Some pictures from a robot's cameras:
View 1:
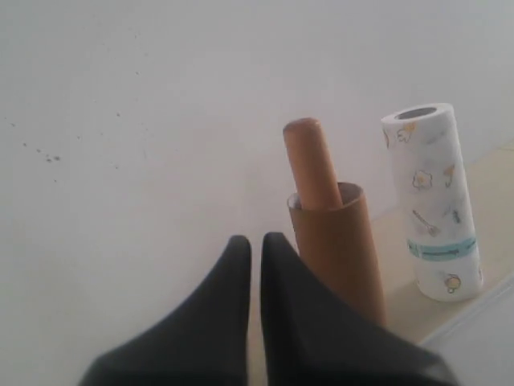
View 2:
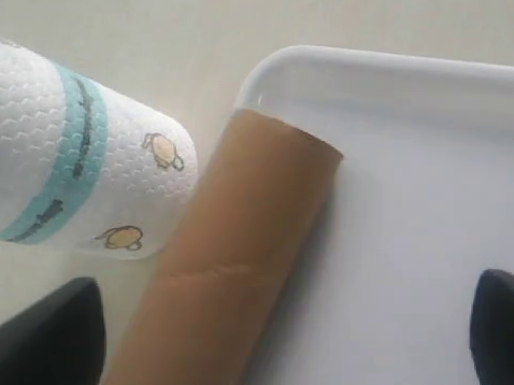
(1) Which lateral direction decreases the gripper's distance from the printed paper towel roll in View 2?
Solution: left
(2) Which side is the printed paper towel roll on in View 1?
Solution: right
